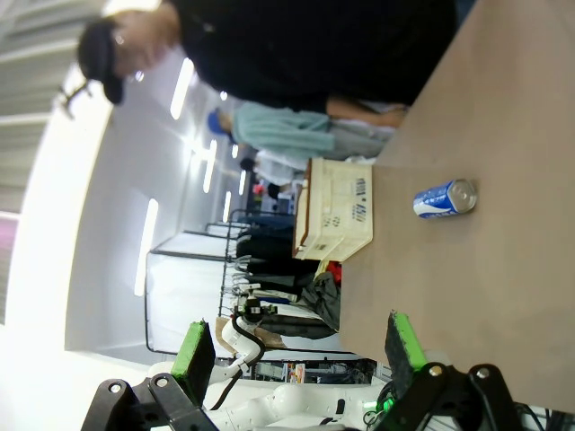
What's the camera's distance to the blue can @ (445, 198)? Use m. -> 0.468 meters
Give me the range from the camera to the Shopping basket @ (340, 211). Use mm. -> 962 millimeters
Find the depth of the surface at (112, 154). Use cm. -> 226.0 centimeters
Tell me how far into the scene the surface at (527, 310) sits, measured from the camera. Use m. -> 0.310 meters
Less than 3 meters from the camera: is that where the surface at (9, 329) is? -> yep
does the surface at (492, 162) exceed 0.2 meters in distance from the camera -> yep
